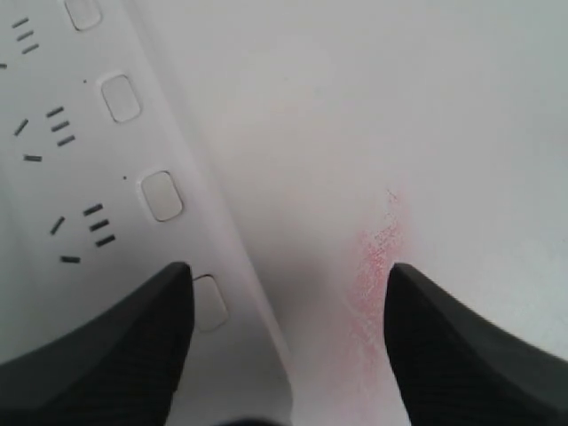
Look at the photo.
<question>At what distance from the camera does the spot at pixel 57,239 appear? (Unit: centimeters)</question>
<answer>~15.9 centimeters</answer>
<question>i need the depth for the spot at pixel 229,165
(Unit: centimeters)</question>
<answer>~18.5 centimeters</answer>
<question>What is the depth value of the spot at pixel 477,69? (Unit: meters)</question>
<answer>~0.183 meters</answer>
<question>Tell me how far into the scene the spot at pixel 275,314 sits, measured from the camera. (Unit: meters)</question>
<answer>~0.174 meters</answer>
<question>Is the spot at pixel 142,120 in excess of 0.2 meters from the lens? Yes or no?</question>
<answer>no</answer>
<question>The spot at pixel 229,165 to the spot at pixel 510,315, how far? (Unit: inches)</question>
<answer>~4.9 inches</answer>
